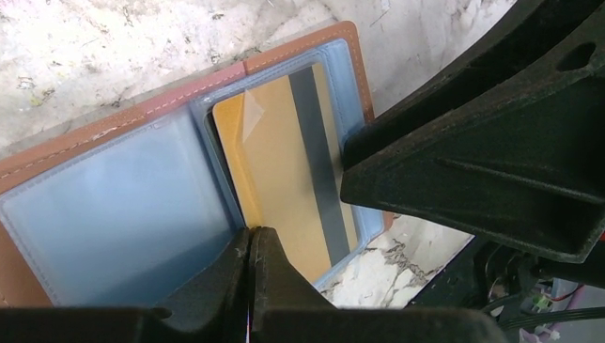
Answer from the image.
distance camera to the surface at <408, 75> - 22.2 centimetres
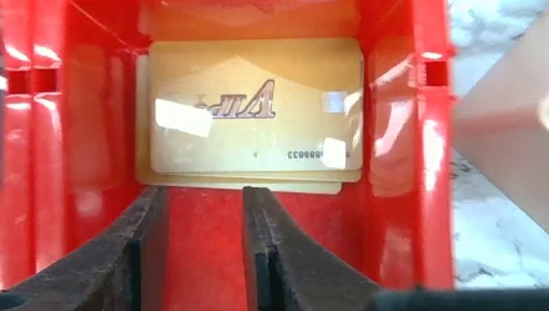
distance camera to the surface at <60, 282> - 8.0 centimetres
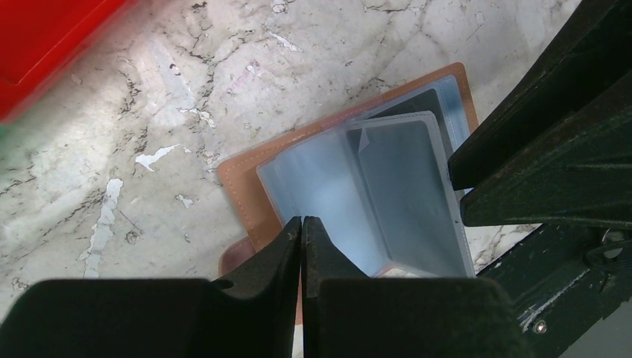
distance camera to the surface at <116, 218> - 15.3 centimetres
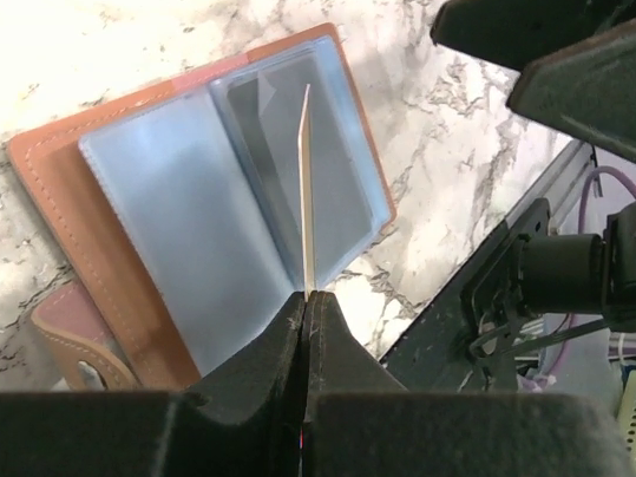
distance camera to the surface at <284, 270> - 20.9 centimetres
